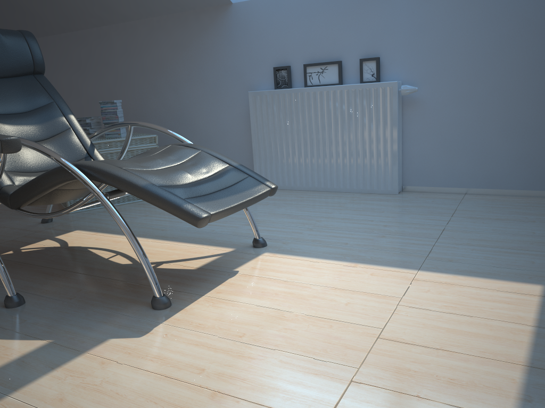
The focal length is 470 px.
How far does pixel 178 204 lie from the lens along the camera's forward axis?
177cm

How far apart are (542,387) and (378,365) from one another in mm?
411

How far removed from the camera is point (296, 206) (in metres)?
3.25

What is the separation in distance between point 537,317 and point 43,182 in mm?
1976

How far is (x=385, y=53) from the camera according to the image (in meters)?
3.34

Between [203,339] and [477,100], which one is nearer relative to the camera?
[203,339]

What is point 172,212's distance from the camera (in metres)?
1.77

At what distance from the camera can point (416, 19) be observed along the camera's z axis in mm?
3192

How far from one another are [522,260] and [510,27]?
167 cm

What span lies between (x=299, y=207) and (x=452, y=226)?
1022mm

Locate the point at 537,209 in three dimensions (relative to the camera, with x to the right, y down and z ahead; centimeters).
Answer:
(158, 3, 281)

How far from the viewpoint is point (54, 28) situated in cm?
474

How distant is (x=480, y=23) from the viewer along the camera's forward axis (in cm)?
302

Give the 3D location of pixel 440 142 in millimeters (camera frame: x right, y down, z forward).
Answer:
(1175, -430, 3302)

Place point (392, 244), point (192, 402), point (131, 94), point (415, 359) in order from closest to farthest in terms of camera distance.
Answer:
point (192, 402) < point (415, 359) < point (392, 244) < point (131, 94)

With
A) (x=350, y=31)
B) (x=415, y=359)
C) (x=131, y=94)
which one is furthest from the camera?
(x=131, y=94)

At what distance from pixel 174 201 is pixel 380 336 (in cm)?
88

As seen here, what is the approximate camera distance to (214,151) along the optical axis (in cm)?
239

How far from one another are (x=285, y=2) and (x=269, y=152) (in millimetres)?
1152

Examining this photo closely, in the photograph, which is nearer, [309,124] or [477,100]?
[477,100]

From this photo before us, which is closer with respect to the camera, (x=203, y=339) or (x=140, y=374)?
(x=140, y=374)

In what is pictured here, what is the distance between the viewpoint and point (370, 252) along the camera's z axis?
7.41ft

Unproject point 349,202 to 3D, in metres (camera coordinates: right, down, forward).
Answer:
(0.53, -0.01, 3.27)
